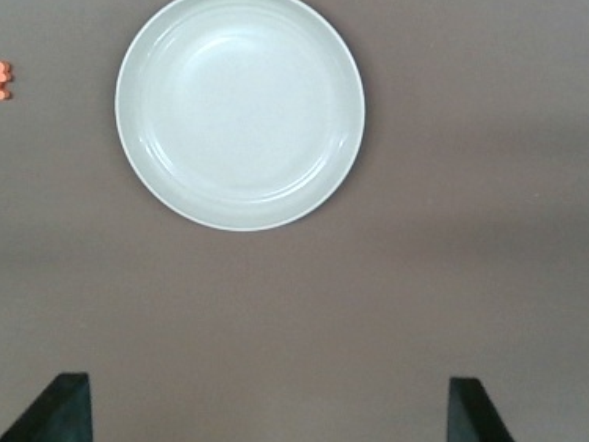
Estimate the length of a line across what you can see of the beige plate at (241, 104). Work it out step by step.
Real size ≈ 19.9 cm
Edge pixels: (115, 108), (365, 108)
Size in the image = 365 − 115 = 250 px
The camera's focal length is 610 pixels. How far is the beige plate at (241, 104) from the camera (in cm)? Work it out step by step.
Depth = focal length × real size / size in the image = 610 × 19.9 / 250 = 48.6 cm
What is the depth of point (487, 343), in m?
0.566
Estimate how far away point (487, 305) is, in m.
0.556
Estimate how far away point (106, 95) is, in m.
0.506
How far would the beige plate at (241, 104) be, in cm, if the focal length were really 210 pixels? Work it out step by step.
Depth = focal length × real size / size in the image = 210 × 19.9 / 250 = 16.7 cm
